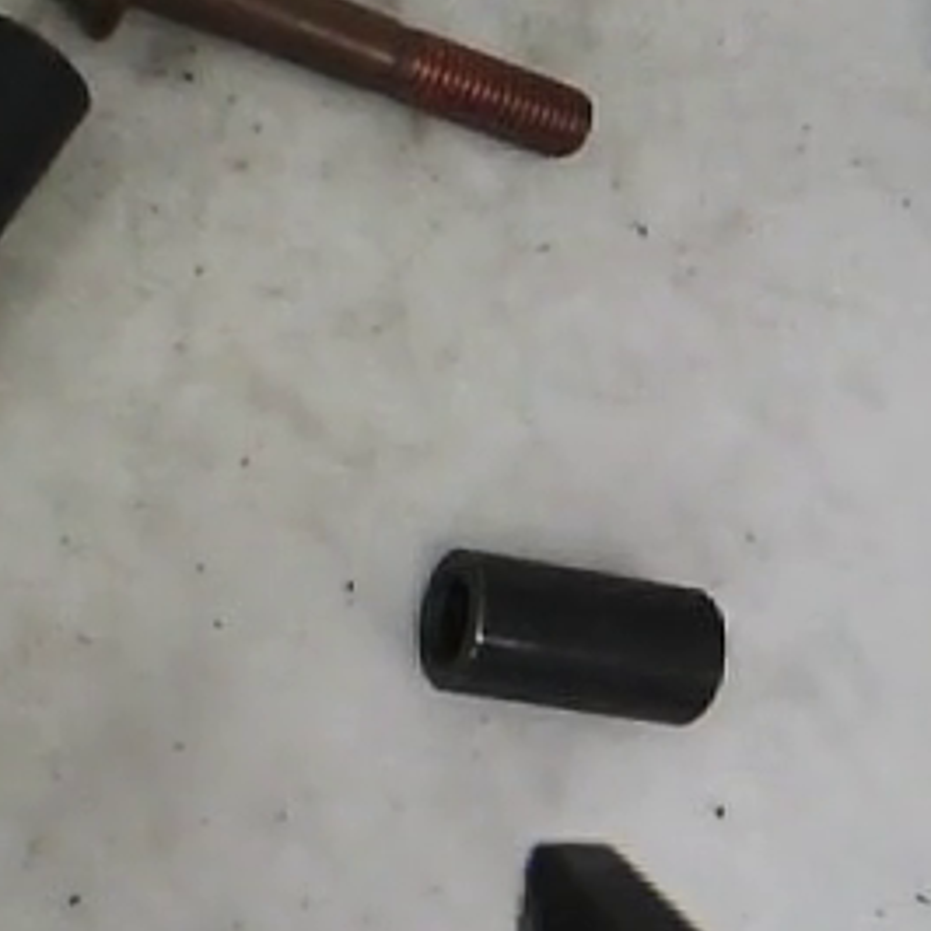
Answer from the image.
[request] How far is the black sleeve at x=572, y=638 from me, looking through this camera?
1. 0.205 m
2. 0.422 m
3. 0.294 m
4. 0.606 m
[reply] 1
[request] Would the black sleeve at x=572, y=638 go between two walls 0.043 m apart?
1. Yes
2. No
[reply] 1
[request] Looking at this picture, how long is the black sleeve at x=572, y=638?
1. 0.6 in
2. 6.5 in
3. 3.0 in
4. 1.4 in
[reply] 4
